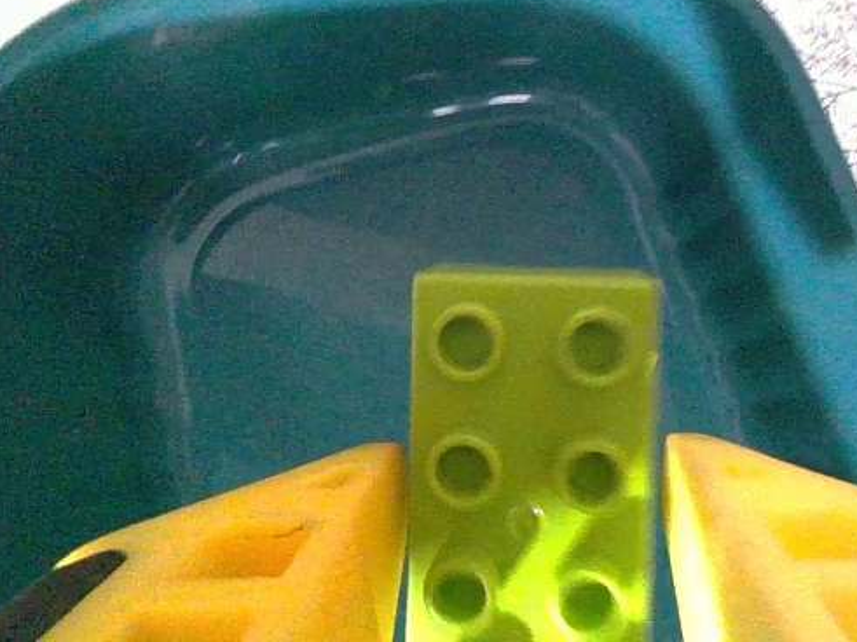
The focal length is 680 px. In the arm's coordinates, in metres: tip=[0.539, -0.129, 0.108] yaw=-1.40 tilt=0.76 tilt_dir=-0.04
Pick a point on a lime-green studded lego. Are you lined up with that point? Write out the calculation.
Lime-green studded lego: pixel (534, 361)
Spot straight below the gripper: (535, 473)
Error right in the image ≈ -0.003 m
Error up in the image ≈ 0.015 m
Image right, in the arm's axes = (cos(yaw), sin(yaw)) = (cos(-1.40), sin(-1.40)) = (0.170, -0.985)
Image up, in the arm's axes = (-sin(yaw), cos(yaw)) = (0.985, 0.170)
Move = error right × image right + error up × image up = -0.003 × (0.170, -0.985) + 0.015 × (0.985, 0.170) = (0.014, 0.006) m
New position = tip + move = (0.539, -0.129) + (0.014, 0.006) = (0.553, -0.123) m
Distance to move = √(0.014² + 0.006²) = 0.015 m
Lined up (within 0.02 m)? 0.015 < 0.02, so yes
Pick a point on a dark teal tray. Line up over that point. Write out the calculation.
Dark teal tray: pixel (215, 163)
Spot straight below the gripper: (535, 473)
Error right in the image ≈ -0.066 m
Error up in the image ≈ 0.069 m
Image right, in the arm's axes = (cos(yaw), sin(yaw)) = (cos(-1.40), sin(-1.40)) = (0.170, -0.985)
Image up, in the arm's axes = (-sin(yaw), cos(yaw)) = (0.985, 0.170)
Move = error right × image right + error up × image up = -0.066 × (0.170, -0.985) + 0.069 × (0.985, 0.170) = (0.057, 0.077) m
New position = tip + move = (0.539, -0.129) + (0.057, 0.077) = (0.596, -0.052) m
Distance to move = √(0.057² + 0.077²) = 0.096 m
Lined up before the move (within 0.02 m)? 0.096 ≥ 0.02, so no
